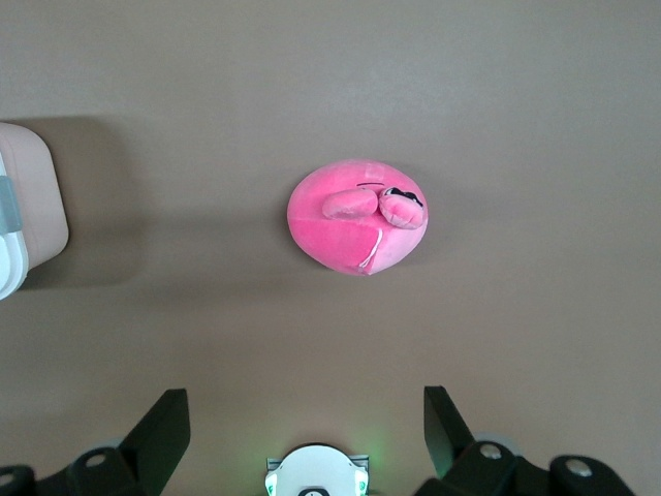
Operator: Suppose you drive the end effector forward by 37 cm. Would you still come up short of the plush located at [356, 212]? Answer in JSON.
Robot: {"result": false}
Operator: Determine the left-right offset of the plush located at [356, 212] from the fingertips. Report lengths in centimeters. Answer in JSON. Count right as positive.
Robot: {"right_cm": 3.9}
